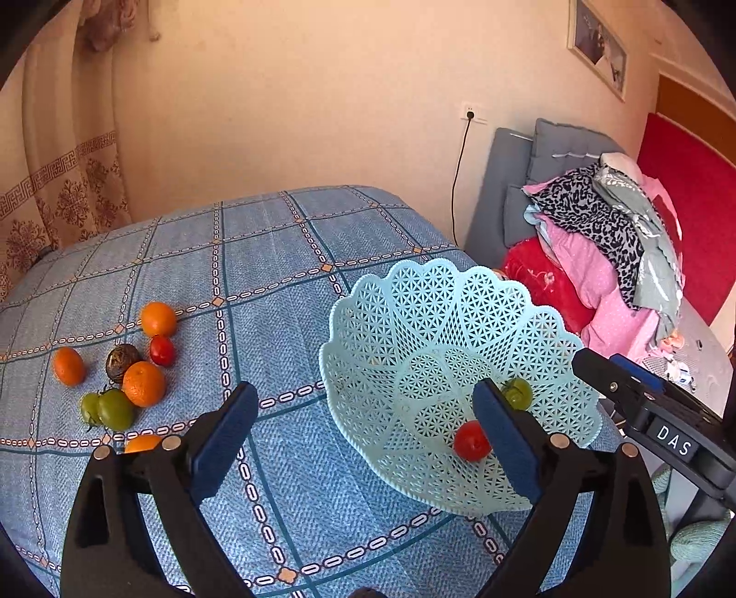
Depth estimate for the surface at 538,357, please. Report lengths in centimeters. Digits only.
21.9
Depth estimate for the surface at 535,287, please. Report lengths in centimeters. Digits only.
115.6
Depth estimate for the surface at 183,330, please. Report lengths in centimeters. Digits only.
24.1
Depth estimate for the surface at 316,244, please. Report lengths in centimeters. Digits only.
35.1
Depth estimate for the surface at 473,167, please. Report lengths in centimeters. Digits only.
128.6
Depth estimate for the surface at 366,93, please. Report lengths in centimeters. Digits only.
89.4
